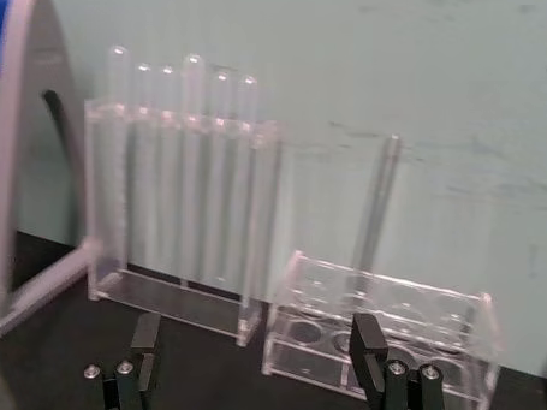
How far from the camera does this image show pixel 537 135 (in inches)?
13.85

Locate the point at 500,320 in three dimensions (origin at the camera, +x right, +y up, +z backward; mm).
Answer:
(185, -94, -407)

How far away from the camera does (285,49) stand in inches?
14.97

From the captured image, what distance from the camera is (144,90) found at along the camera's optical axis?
0.37m

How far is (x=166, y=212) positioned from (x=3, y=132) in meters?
0.17

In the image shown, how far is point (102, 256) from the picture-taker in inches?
17.05

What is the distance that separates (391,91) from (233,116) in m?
0.12

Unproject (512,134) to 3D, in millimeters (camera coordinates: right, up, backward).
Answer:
(174, 52, -356)

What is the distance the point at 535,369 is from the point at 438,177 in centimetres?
18.2

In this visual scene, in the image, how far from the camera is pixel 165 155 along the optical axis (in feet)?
1.42

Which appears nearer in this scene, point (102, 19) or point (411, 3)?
point (411, 3)

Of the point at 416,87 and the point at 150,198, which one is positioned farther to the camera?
the point at 150,198

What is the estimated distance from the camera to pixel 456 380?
378mm

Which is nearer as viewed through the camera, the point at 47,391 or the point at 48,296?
the point at 47,391

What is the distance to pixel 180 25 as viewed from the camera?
0.40 metres

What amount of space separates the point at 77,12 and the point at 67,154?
0.14 m

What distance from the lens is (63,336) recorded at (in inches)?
15.02

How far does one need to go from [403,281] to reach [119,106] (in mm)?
279

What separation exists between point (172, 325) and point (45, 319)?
0.11 m

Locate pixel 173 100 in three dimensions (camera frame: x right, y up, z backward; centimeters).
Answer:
(-8.0, 8.4, -37.1)

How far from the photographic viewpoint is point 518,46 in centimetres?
33.5
